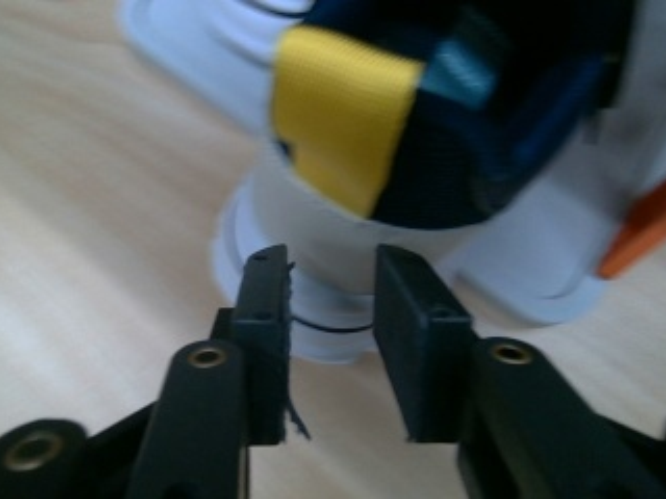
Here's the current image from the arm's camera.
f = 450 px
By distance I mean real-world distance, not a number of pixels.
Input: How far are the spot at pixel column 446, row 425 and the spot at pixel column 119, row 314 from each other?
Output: The distance is about 137 mm.
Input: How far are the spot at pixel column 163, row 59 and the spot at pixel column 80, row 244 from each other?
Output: The distance is about 90 mm.
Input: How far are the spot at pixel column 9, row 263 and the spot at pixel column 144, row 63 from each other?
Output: The distance is about 105 mm.
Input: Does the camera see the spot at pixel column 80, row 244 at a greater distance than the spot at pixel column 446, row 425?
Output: yes
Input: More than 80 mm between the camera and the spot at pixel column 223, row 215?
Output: yes
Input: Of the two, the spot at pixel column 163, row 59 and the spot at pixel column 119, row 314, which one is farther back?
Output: The spot at pixel column 163, row 59 is deeper.
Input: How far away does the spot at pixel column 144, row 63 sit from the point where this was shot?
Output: It's 199 mm away.
